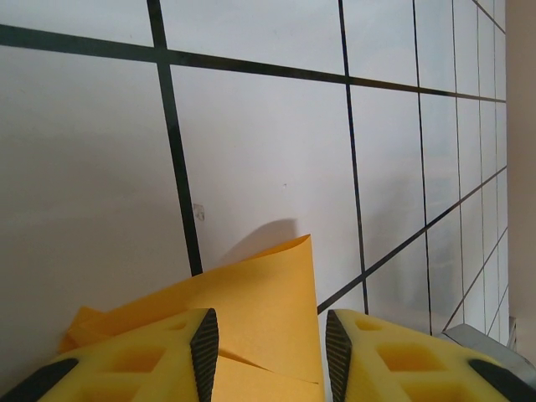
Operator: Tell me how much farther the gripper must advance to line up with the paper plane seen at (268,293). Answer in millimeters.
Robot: 22
